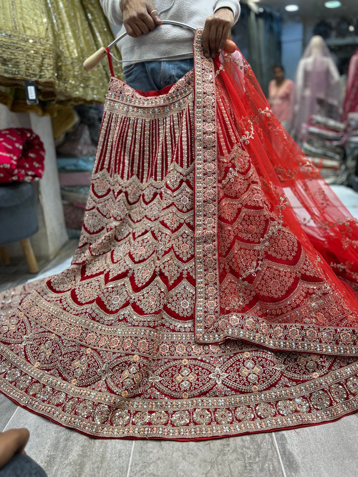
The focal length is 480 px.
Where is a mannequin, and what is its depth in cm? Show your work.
Position in the image: (314, 82)
Edges: (299, 139), (324, 40)
Size in the image = sqrt((324 - 299)^2 + (139 - 40)^2) = 102 px
Real size: about 80.0 cm
Distance = focal length * real size / size in the image = 480 * 80.0 / 102 = 376.5 cm
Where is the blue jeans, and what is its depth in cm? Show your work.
Position in the image: (156, 73)
Edges: (125, 79), (192, 67)
Size in the image = sqrt((192 - 125)^2 + (79 - 67)^2) = 68 px
Real size: about 20.6 cm
Distance = focal length * real size / size in the image = 480 * 20.6 / 68 = 145.4 cm
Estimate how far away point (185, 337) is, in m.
1.357
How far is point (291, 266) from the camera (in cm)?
138.5
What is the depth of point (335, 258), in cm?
161.4
